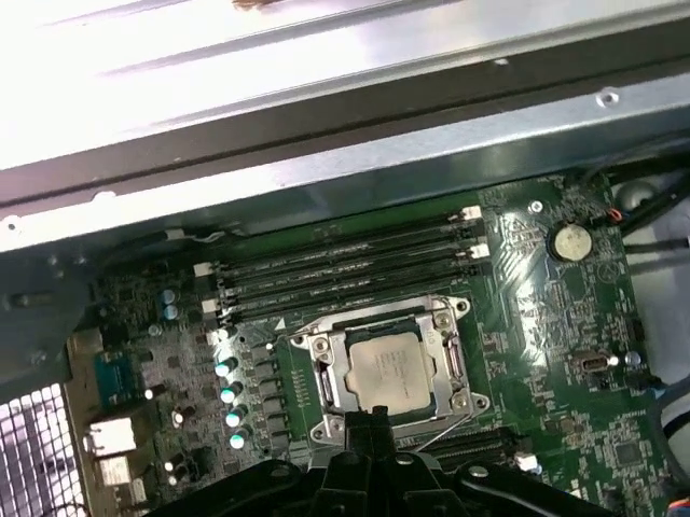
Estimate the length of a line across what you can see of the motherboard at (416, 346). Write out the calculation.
Actual size: about 29.7 cm
Endpoints: (104, 346), (644, 346)
Size in the image = 644 - 104 = 540 px
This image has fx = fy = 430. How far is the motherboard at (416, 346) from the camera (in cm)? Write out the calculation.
Distance from the camera = focal length * actual size / size in the image = 430 * 29.7 / 540 = 23.6 cm
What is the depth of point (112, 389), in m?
0.241
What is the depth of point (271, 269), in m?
0.244
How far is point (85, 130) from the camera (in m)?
0.274
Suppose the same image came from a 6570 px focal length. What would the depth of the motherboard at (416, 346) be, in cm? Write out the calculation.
Distance from the camera = focal length * actual size / size in the image = 6570 * 29.7 / 540 = 361.4 cm
